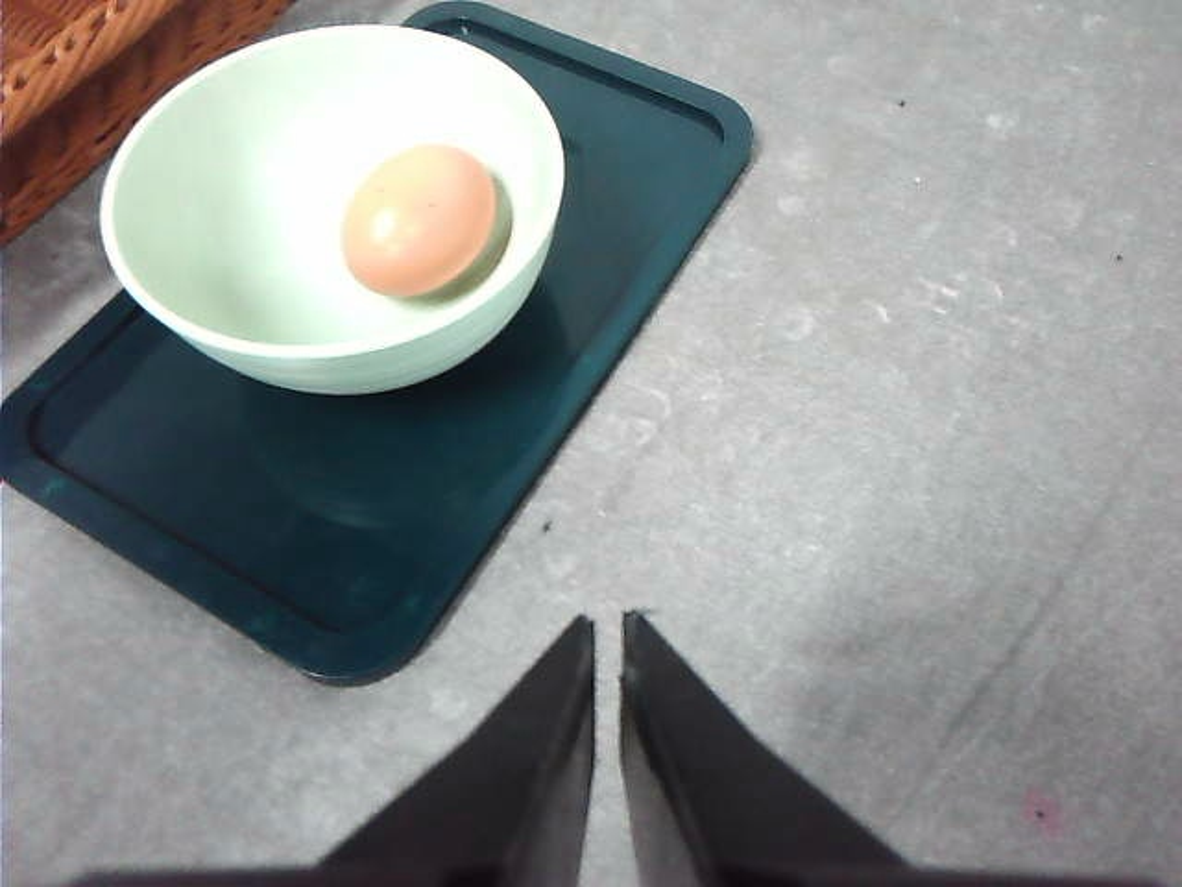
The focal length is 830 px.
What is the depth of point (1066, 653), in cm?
24.5
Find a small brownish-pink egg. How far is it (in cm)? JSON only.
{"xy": [420, 220], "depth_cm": 26.3}
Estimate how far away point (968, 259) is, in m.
0.312
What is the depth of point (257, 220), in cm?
28.0
